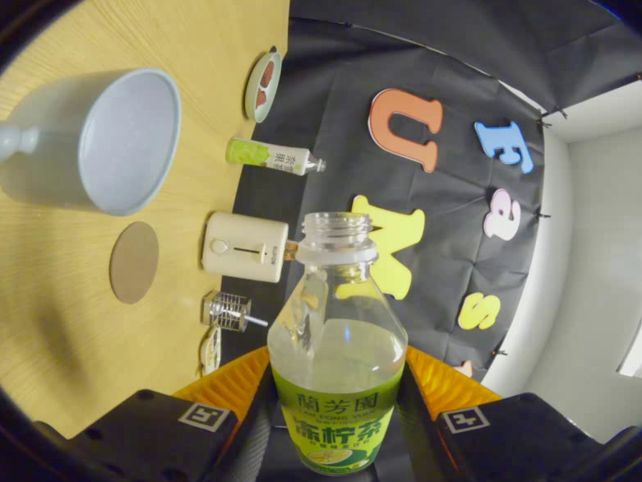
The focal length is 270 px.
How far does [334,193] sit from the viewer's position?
0.802 meters

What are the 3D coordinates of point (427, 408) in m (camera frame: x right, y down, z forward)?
(0.039, 0.073, 0.074)

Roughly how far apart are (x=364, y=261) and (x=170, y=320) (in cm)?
43.3

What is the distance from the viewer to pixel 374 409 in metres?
0.095

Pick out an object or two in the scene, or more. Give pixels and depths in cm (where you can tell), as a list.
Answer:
- pale blue cup [92,141]
- wooden table [55,334]
- round coaster [134,262]: 26.7 cm
- open green-labelled bottle [337,350]: 9.5 cm

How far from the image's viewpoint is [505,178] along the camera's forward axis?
969mm

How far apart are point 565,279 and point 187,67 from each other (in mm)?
2105

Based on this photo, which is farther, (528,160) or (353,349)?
(528,160)

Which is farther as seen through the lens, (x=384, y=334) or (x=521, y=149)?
(x=521, y=149)

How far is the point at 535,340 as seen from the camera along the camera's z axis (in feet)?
3.899

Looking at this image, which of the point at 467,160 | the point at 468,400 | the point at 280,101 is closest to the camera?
the point at 468,400

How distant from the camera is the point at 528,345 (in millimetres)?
1177

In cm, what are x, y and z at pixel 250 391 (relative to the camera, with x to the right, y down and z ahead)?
(-3.2, 7.3, 9.3)

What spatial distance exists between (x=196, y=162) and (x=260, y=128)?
40.5 cm

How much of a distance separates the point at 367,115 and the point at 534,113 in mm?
1110

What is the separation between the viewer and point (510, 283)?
3.395 feet

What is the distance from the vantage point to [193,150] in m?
0.357

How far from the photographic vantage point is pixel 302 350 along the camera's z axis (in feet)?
0.321
